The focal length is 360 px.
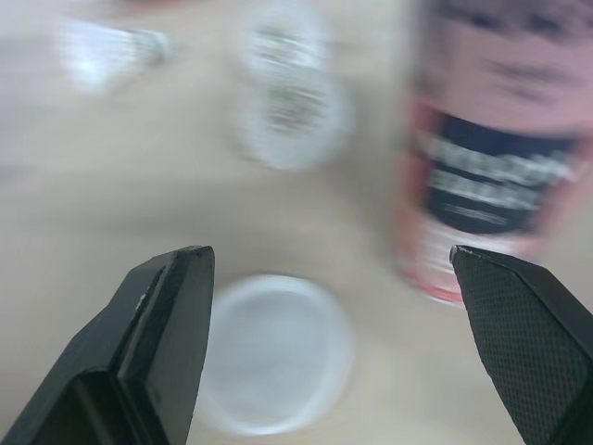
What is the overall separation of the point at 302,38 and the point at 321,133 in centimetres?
12.0

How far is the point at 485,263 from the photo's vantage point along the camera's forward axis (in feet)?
0.28

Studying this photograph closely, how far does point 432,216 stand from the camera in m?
0.13

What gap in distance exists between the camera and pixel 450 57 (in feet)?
0.31

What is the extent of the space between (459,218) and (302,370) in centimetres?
8.3

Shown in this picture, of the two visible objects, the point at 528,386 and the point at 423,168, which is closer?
the point at 528,386

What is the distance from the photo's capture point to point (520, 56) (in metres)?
0.08

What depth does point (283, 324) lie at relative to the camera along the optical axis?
0.16 metres

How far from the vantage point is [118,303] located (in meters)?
0.06

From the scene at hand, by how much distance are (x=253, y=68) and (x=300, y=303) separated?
0.666ft

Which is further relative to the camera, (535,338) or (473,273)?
(473,273)

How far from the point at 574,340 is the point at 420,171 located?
0.244 feet

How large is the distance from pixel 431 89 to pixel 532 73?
28mm

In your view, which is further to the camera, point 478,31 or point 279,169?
point 279,169

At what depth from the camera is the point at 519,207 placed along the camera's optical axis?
0.10 m

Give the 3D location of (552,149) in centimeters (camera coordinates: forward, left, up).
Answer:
(9.1, -6.5, 1.9)

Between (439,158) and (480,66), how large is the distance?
3.0 centimetres

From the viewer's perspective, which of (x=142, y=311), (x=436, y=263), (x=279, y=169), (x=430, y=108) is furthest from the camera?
(x=279, y=169)

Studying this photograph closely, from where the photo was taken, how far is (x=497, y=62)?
0.280 ft

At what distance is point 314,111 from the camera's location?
0.776 ft

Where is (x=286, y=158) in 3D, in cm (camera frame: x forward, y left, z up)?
(21.9, 0.7, 4.0)

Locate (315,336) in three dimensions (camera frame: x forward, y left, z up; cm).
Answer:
(15.1, -0.7, -4.7)

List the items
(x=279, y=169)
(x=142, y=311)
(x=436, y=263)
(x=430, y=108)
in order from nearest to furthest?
(x=142, y=311), (x=430, y=108), (x=436, y=263), (x=279, y=169)
